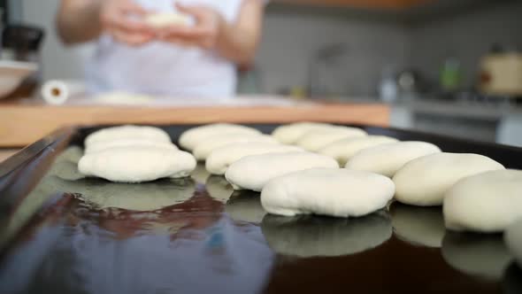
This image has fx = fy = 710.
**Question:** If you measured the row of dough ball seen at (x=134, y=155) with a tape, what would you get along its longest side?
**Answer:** ~0.098 m

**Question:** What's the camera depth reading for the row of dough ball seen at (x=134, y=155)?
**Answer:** ~0.623 m

